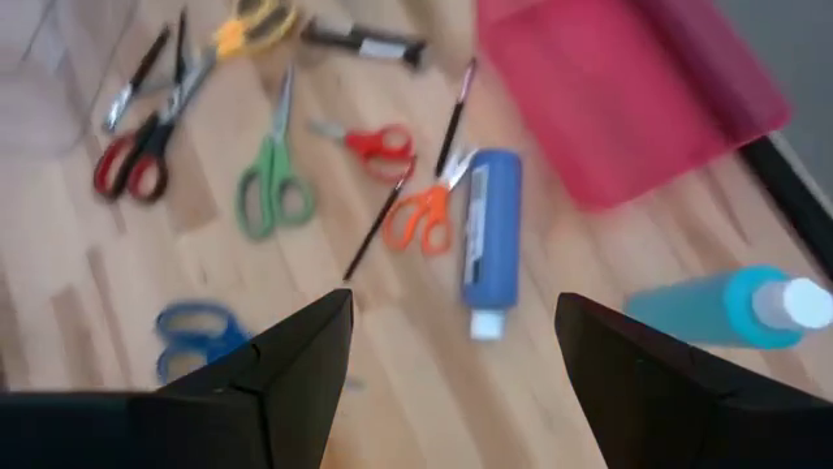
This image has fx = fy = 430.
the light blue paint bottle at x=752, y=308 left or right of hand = right
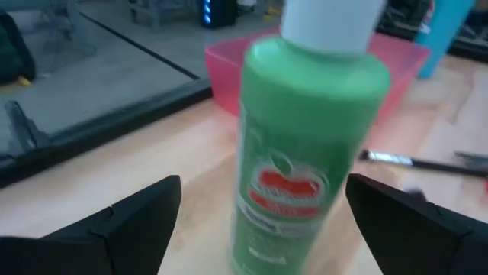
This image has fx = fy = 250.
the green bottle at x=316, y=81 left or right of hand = right
